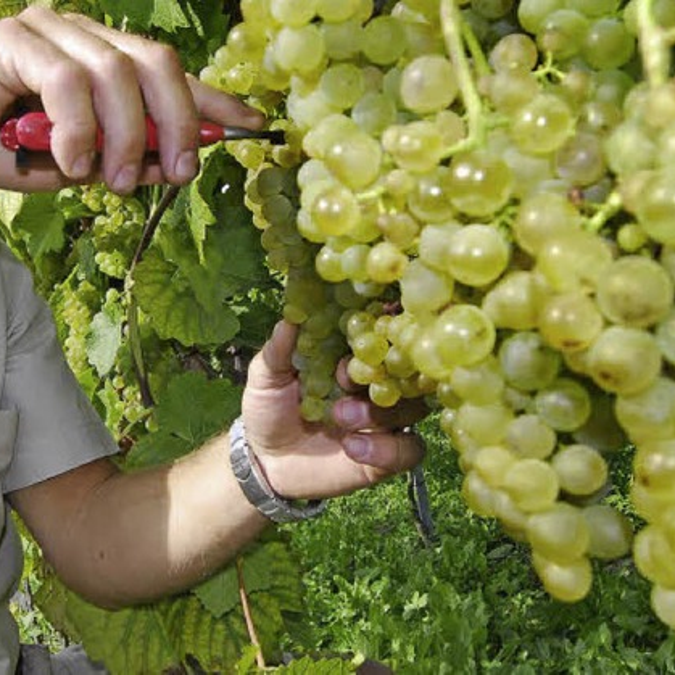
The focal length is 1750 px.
(1) Say how far the red shear handle at (44,128) is from the wristwatch at (263,487).
Solution: The 3D distance between the red shear handle at (44,128) and the wristwatch at (263,487) comes to 0.330m.
(2) Can you tell how far the red shear handle is from the camera?
Solution: The red shear handle is at a depth of 0.963m.
(3) how far away is the wristwatch from the camera in this shot
Solution: The wristwatch has a depth from the camera of 1.193m.
(4) Could you estimate how far the surface at (45,493) is from the camera?
Solution: The surface at (45,493) lies at roughly 1.335m from the camera.
(5) Which is more close to camera, the surface at (587,10) or the surface at (258,401)?
Solution: Checking the surface at (587,10) against the surface at (258,401), the one with less depth is the surface at (587,10).
